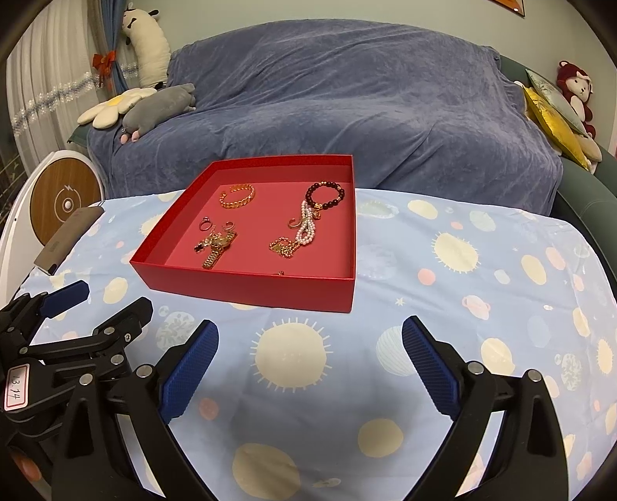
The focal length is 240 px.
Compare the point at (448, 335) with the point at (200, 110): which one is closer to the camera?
The point at (448, 335)
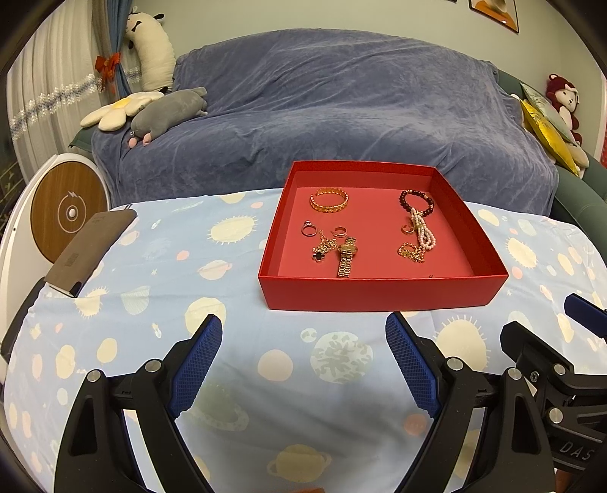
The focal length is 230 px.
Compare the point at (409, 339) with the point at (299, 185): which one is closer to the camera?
The point at (409, 339)
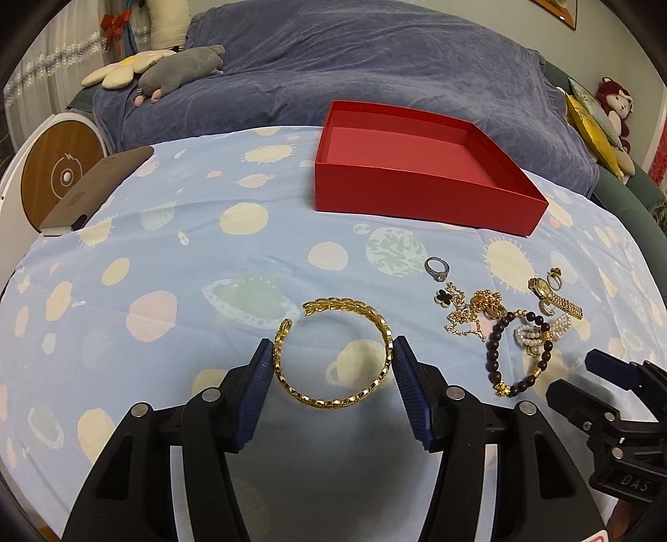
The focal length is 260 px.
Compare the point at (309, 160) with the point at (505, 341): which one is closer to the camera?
The point at (505, 341)
